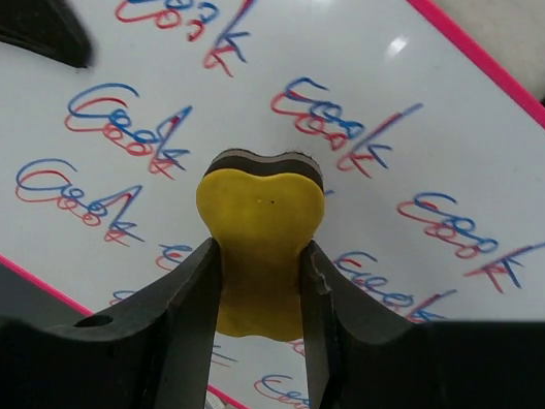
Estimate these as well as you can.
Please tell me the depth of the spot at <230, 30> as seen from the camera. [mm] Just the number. 172
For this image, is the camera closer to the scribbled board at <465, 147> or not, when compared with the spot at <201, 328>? No
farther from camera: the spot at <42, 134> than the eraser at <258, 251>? Yes
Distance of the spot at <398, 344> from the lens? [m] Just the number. 0.041
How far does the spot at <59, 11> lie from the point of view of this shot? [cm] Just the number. 17.4
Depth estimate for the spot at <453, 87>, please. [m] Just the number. 0.172
